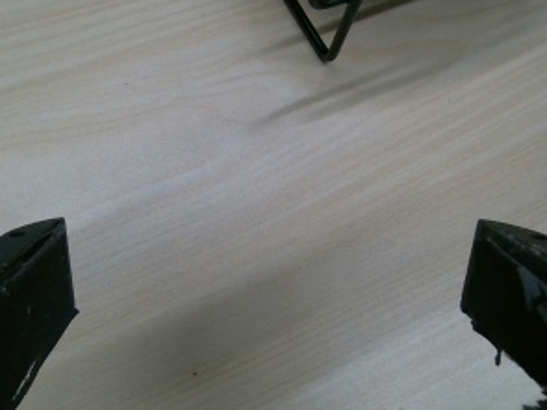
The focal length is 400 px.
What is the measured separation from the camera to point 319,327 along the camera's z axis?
14.0 centimetres

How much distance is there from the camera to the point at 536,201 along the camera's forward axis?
171 millimetres

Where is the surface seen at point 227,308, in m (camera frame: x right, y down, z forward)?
(-0.016, 0.036, 0.136)

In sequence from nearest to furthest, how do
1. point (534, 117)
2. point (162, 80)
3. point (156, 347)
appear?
point (156, 347), point (162, 80), point (534, 117)

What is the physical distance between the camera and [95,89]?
0.154 metres

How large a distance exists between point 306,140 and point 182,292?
0.076 meters

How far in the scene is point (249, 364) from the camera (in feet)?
0.434

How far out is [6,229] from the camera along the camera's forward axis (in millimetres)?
131

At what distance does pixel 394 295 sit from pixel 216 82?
0.107 m

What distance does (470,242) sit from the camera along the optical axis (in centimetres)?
16.0

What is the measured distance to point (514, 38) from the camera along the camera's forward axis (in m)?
0.197

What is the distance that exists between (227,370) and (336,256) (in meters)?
0.055

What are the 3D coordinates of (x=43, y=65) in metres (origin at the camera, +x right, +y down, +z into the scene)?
(-0.093, -0.056, 0.153)

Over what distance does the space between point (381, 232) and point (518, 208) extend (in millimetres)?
58

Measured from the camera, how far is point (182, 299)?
135mm

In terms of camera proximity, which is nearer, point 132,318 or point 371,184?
point 132,318

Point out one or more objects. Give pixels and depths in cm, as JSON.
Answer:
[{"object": "basket", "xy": [329, 56], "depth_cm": 17.3}]

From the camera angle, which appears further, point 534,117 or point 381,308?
point 534,117
